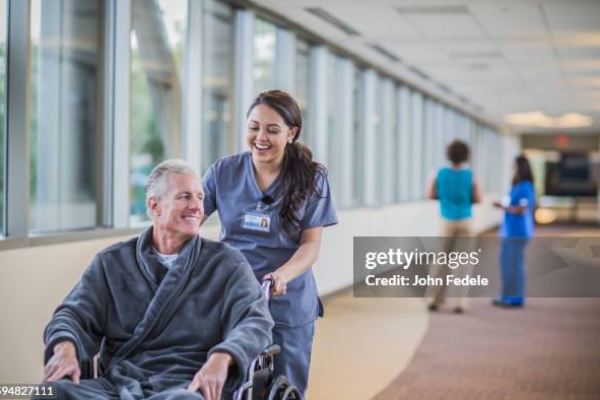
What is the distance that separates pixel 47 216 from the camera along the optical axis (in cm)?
598

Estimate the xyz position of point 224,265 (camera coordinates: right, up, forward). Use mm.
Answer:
(-232, -202, 2783)

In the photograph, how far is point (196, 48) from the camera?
6.66m

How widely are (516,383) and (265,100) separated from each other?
3033 millimetres

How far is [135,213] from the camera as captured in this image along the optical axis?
25.0 feet

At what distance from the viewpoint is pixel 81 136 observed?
21.1 ft

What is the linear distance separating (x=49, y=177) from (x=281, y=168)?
3.38 m

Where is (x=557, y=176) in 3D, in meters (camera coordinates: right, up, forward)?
(8.47, 0.78, 29.69)

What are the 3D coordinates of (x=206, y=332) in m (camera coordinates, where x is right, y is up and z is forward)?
(-0.28, -0.40, 2.74)

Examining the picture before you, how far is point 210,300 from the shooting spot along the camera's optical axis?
2.75 metres

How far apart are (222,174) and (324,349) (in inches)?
138

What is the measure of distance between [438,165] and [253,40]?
986 cm

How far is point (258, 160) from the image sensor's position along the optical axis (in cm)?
326

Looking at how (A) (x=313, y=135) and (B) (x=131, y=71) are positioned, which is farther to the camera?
(A) (x=313, y=135)

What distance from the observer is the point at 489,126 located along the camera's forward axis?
77.8ft

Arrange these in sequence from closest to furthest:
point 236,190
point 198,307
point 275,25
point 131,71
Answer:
point 198,307 < point 236,190 < point 131,71 < point 275,25

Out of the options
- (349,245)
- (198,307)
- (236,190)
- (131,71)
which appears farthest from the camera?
(349,245)

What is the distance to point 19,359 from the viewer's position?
4084mm

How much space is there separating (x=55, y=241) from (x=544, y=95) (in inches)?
486

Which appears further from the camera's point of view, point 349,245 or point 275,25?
point 349,245

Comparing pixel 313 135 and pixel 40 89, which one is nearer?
pixel 40 89

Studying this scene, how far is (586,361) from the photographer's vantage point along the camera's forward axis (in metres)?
6.20

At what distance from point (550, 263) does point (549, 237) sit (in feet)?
19.1
